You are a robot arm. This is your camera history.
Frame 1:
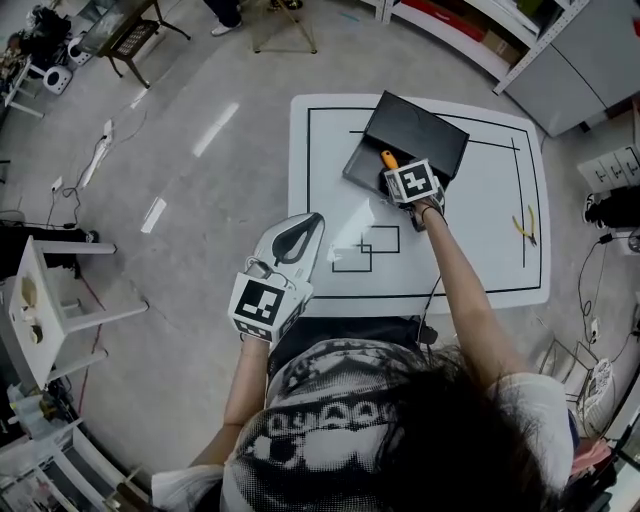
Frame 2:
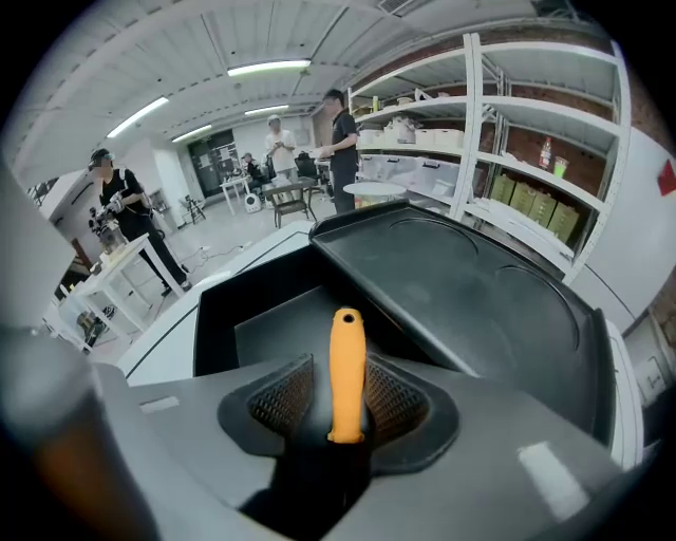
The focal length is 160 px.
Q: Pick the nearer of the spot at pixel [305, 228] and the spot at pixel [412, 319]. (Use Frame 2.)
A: The spot at pixel [412, 319], it seems.
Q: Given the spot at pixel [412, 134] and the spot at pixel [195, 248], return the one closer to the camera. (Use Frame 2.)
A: The spot at pixel [412, 134] sits closer.
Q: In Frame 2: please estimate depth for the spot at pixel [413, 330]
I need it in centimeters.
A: Around 8.2 cm.
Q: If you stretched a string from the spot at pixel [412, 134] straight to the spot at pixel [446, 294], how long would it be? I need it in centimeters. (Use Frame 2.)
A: I get 225.5 cm.
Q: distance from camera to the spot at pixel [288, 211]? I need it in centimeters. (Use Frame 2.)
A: 193.3 cm.
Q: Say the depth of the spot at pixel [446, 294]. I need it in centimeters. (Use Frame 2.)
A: It's roughly 9.3 cm from the lens.
